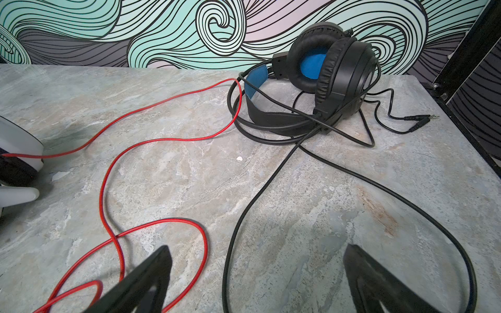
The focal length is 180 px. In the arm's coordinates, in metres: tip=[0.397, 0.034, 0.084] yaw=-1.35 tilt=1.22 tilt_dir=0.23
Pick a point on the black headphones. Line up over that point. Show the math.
Black headphones: pixel (329, 63)
Going straight down, the gripper lands at: (258, 283)
Gap right in the image ~ 0.096 m
Gap up in the image ~ 0.207 m
Image right, in the arm's axes = (cos(yaw), sin(yaw)) = (cos(-1.35), sin(-1.35)) = (0.219, -0.976)
Image up, in the arm's axes = (-sin(yaw), cos(yaw)) = (0.976, 0.219)
Move = gap right * image right + gap up * image up = 0.096 * (0.219, -0.976) + 0.207 * (0.976, 0.219) = (0.223, -0.048) m
Target = tip + move = (0.397, 0.034) + (0.223, -0.048) = (0.620, -0.014) m
Length of the move = sqrt(0.223**2 + (-0.048)**2) = 0.228 m
Lined up before the move (within 0.02 m)? 0.228 >= 0.02, so no
